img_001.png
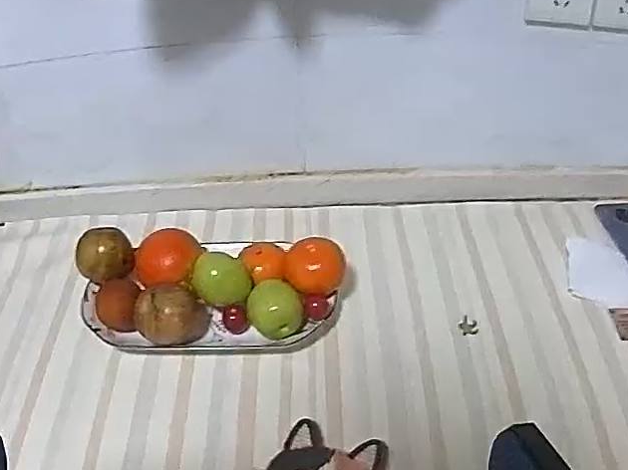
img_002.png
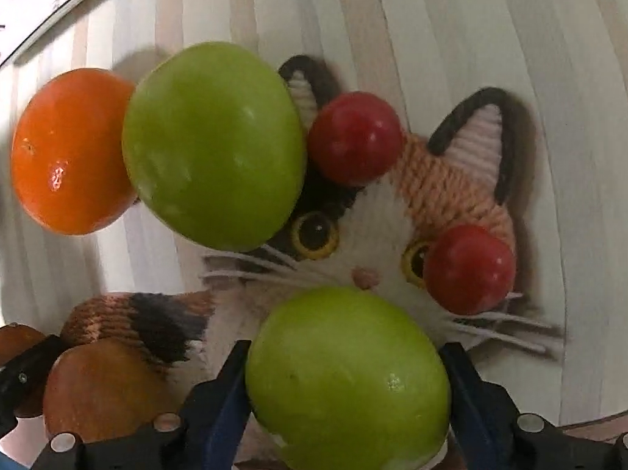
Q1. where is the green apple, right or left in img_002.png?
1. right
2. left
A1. 2

